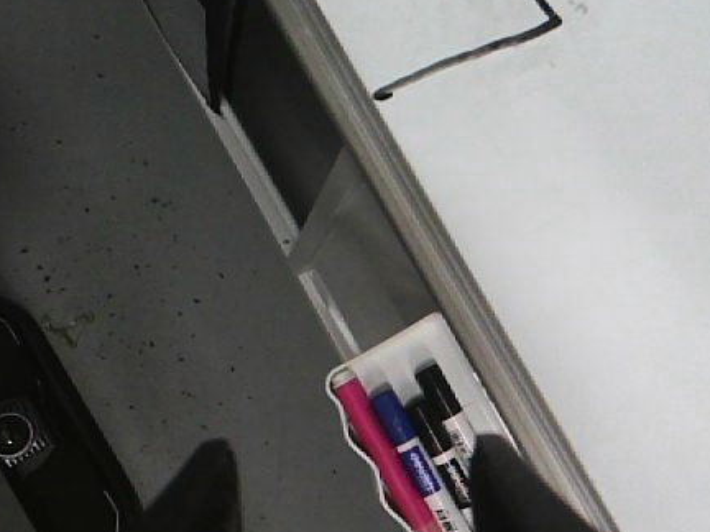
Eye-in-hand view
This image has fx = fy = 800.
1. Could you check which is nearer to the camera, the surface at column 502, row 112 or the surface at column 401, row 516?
The surface at column 502, row 112.
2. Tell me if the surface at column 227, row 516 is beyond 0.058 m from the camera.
Yes.
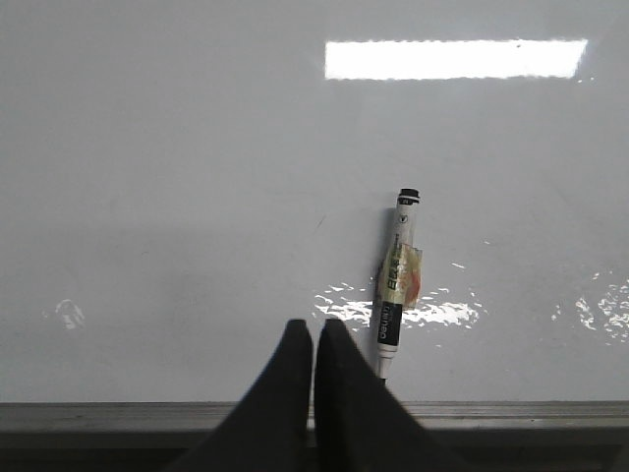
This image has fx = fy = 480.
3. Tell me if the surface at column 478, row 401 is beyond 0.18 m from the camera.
Yes.
